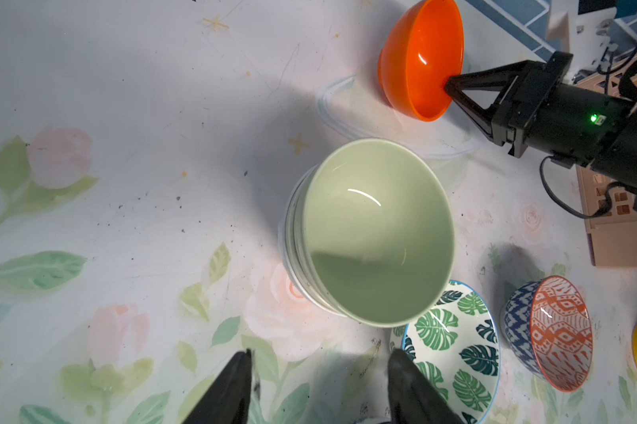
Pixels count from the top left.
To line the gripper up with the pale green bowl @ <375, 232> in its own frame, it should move 1.9 inches to the right and 1.4 inches down.
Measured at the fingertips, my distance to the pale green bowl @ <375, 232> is 5.5 inches.
